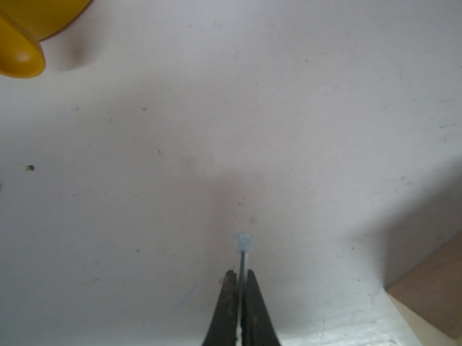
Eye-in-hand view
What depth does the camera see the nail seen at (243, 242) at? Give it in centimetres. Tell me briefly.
In this image, the depth of the nail seen at (243, 242) is roughly 11.6cm.
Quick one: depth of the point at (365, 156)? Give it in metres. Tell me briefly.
Looking through the camera, the point at (365, 156) is about 0.112m away.
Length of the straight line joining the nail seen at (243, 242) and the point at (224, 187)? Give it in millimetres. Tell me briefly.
The 3D distance between the nail seen at (243, 242) and the point at (224, 187) comes to 33mm.
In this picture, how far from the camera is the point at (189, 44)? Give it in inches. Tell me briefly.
The range from the camera to the point at (189, 44) is 5.5in.
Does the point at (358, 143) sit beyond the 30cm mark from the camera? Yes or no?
No.
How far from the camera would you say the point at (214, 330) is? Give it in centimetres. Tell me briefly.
From where the picture was taken, the point at (214, 330) is about 6.3cm away.
